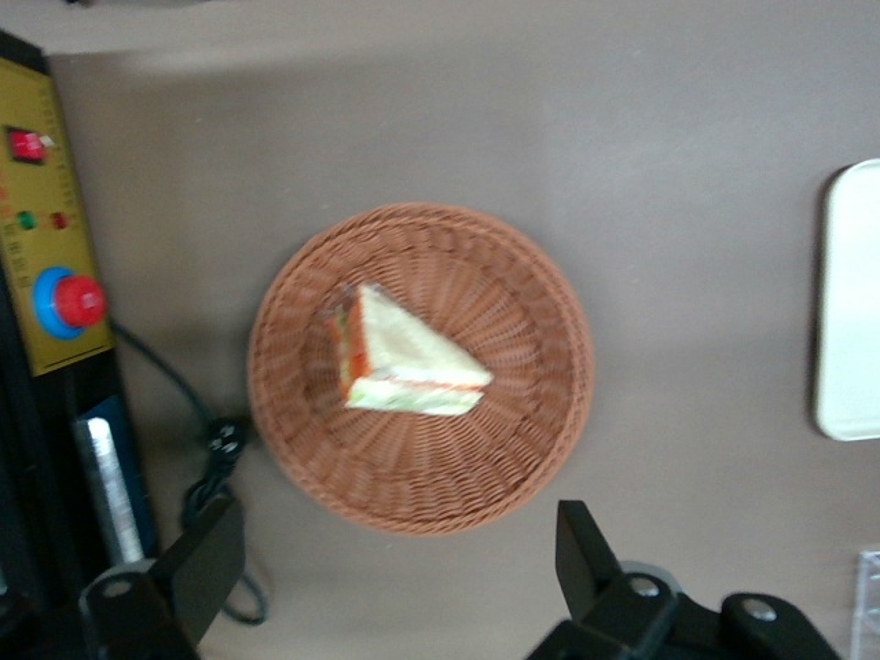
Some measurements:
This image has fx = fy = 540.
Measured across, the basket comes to 0.295 m.
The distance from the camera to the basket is 0.515 m.
